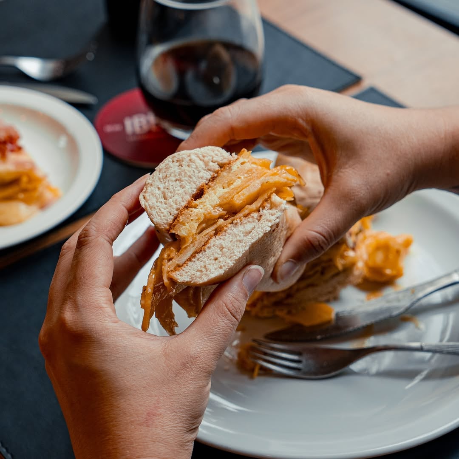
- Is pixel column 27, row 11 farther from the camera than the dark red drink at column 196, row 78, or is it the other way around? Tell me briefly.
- Looks like pixel column 27, row 11.
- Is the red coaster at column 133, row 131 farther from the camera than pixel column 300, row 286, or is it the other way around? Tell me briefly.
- Looks like the red coaster at column 133, row 131.
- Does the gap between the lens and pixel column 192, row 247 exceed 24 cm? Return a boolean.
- true
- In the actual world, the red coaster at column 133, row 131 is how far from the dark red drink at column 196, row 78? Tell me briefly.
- It's about 8.8 cm.
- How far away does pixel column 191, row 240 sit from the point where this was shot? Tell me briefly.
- Its depth is about 42.0 cm.
